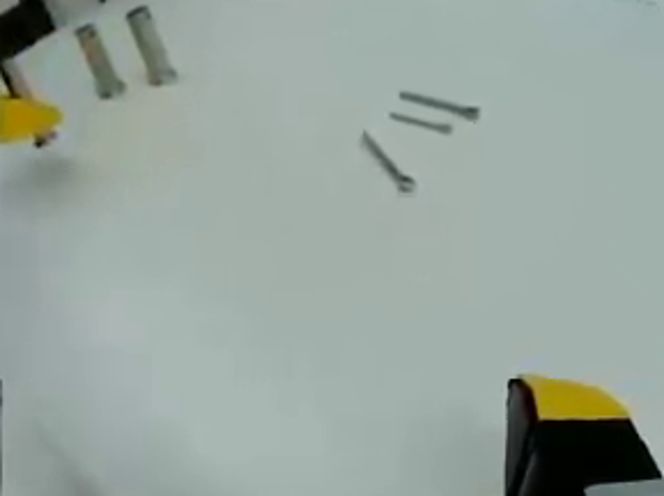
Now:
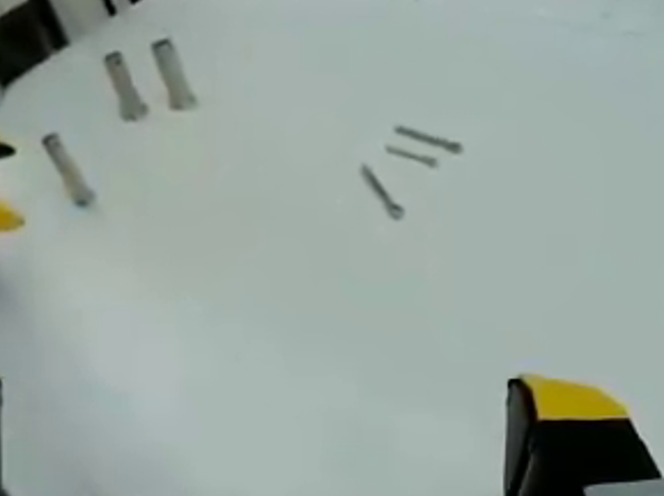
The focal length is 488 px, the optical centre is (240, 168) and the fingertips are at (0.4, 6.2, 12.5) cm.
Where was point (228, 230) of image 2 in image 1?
[212, 207]
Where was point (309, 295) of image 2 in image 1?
[301, 281]
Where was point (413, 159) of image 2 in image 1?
[423, 125]
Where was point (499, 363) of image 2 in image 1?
[509, 343]
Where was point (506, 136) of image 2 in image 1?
[519, 106]
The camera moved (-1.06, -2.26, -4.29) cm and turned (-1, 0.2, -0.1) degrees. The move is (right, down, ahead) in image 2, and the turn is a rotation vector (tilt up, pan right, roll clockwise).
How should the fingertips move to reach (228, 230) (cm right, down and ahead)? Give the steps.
Match in image 1: (212, 207)
Lens distortion: small
Corrected for the turn = (212, 207) rotated by (1, -0.2, 0.1) degrees = (210, 198)
Shift in y = 198 - 230 = -32 px
Pixels from centre = 198 - 168 = 30 px
Depth = (focal length × move down - pixels from centre × move ahead) / shift = (488 × (-2.26) - 30 × (-4.29)) / (-32) = (-1102.88 - (-128.7)) / (-32) = -974.18 / (-32) = 30.4 cm
Right of the camera = (x - centre x) × depth / focal length = (228 - 240) × 30.4 / 488 = -0.7 cm
Down from the camera = (y - centre y) × depth / focal length = (230 - 168) × 30.4 / 488 = 3.9 cm
From the fingertips = (right, down, depth) - fingertips = (-0.7, 3.9, 30.4) - (0.4, 6.2, 12.5) = (-1.1, -2.3, 17.9) cm
Between the fingers? no
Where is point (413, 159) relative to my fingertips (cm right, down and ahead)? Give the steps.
Match in image 1: (423, 125)
Lens distortion: small
Corrected for the turn = (423, 125) rotated by (1, -0.2, 0.1) degrees = (421, 117)
Shift in y = 117 - 159 = -42 px
Pixels from centre = 117 - 168 = -51 px
Depth = (focal length × move down - pixels from centre × move ahead) / shift = (488 × (-2.26) - (-51) × (-4.29)) / (-42) = (-1102.88 - 218.79) / (-42) = -1321.67 / (-42) = 31.5 cm
Right of the camera ≈ 11.6 cm
Down from the camera ≈ -0.6 cm
From the fingertips = (right, down, depth) - fingertips = (11.6, -0.6, 31.5) - (0.4, 6.2, 12.5) = (11.2, -6.8, 19.0) cm
Between the fingers? no
